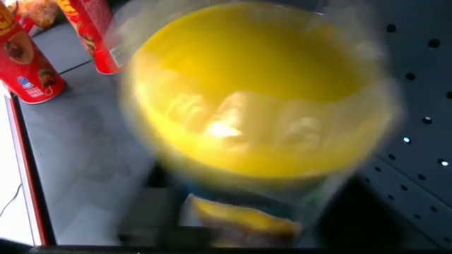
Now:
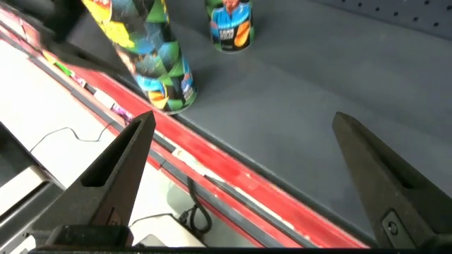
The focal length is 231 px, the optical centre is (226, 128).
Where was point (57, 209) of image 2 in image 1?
on the gripper
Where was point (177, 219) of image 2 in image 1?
out of view
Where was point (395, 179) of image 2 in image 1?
on the gripper
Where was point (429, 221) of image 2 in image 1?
on the gripper
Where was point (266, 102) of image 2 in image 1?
out of view
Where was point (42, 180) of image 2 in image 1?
out of view
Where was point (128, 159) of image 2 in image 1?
on the gripper
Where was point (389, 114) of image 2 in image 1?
out of view
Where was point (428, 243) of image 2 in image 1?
on the gripper
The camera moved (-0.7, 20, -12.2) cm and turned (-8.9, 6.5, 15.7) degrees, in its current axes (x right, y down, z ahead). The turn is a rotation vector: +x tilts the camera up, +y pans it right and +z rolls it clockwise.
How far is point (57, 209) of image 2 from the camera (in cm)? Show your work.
In image 1: it moves with the camera, so can't triangulate
Depth ≈ 6.5 cm
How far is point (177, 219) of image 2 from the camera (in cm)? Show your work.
In image 1: out of view, so can't triangulate
Depth ≈ 109.6 cm
